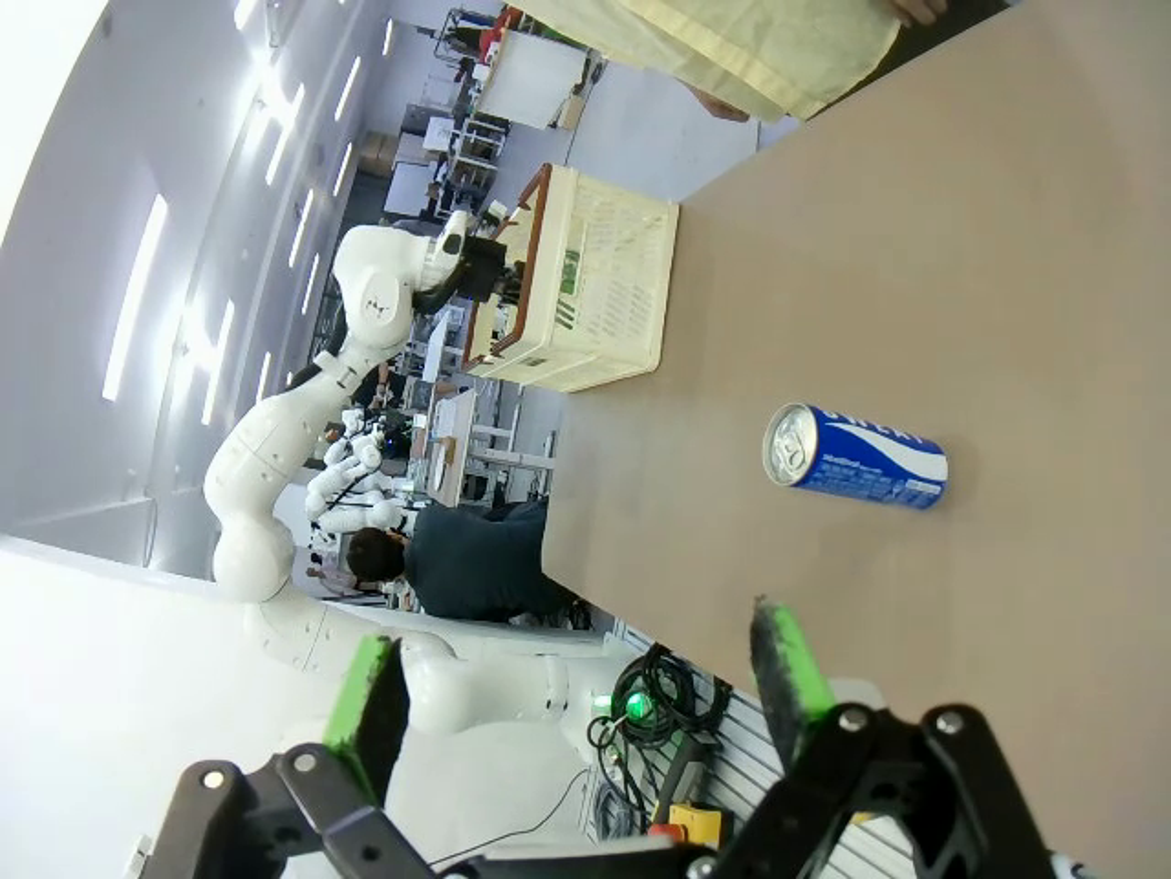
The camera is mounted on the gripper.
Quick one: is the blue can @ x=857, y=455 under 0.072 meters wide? yes
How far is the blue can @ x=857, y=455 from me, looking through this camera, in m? 0.387 meters
